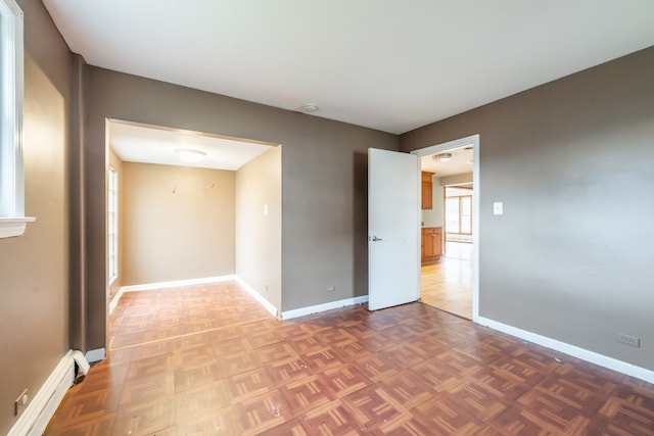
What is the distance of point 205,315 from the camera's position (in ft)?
10.8

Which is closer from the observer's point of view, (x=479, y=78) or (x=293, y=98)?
(x=479, y=78)

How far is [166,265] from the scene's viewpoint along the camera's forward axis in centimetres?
466

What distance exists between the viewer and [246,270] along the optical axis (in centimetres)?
453

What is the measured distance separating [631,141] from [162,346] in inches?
168

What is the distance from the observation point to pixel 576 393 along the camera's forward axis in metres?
1.80

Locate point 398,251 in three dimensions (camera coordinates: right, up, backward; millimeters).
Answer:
(963, -457, -3566)

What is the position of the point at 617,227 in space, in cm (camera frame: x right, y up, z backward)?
(227, -7, -206)

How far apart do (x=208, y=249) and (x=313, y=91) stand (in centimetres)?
374

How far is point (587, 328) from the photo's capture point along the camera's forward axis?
7.23 feet

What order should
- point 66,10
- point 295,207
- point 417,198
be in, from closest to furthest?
point 66,10, point 295,207, point 417,198

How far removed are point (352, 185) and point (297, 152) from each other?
2.88 ft

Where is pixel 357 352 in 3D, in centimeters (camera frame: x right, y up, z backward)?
(27, -120, -234)

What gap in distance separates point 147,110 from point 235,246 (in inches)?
130

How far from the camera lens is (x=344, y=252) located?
352 centimetres

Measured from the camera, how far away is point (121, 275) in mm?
4266

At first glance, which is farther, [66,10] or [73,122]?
[73,122]

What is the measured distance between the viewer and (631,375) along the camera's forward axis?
6.48 ft

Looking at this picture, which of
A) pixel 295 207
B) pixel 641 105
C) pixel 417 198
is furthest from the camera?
pixel 417 198

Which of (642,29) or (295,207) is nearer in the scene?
(642,29)

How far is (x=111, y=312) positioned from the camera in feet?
11.0

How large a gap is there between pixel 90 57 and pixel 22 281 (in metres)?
1.74

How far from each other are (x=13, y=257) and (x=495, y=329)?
3.78 metres
